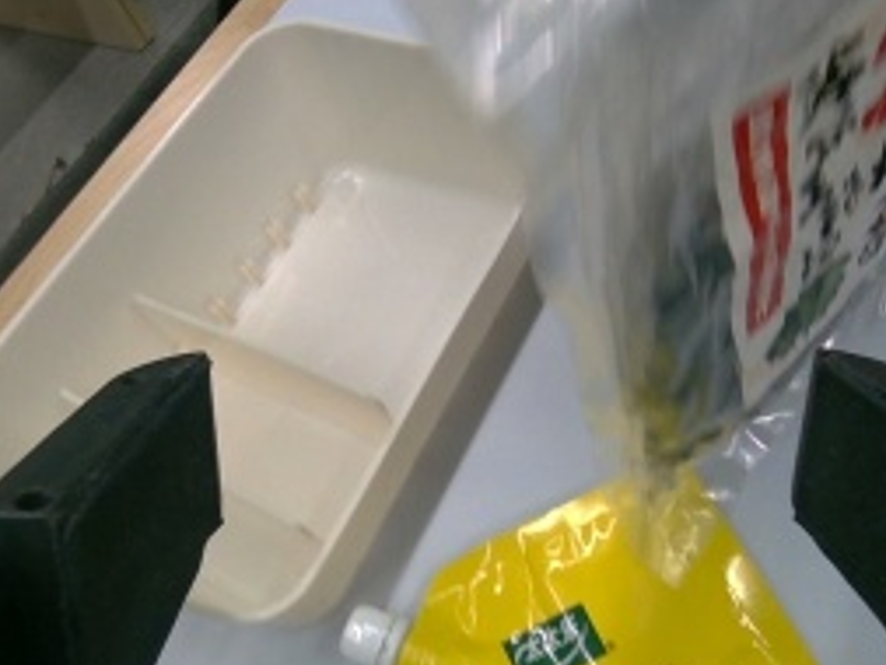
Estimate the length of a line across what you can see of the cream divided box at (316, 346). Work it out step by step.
True size ≈ 15.8 cm
Edges: (111, 206), (432, 426)
Size in pixels = √((432 - 111)² + (426 - 206)²) = 389 px
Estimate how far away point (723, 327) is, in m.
0.179
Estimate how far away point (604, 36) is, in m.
0.109
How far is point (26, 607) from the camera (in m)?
0.063
